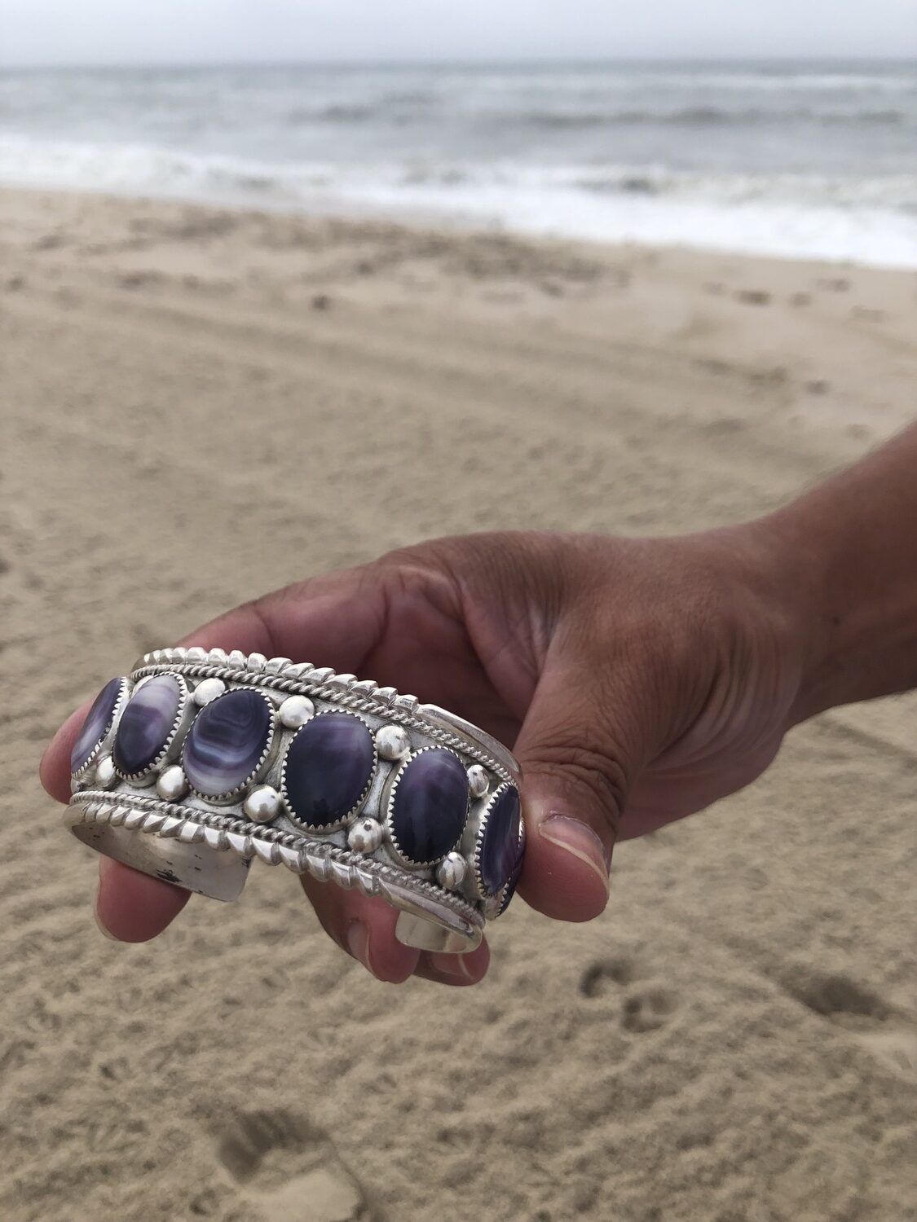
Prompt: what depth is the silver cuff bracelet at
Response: 20.6 centimetres

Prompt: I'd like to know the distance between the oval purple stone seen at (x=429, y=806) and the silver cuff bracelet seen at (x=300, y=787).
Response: 1.8 centimetres

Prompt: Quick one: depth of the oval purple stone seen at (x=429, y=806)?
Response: 20.5 centimetres

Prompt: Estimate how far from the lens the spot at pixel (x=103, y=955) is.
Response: 28.4 centimetres

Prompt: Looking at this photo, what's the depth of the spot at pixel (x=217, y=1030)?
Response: 27.0 centimetres

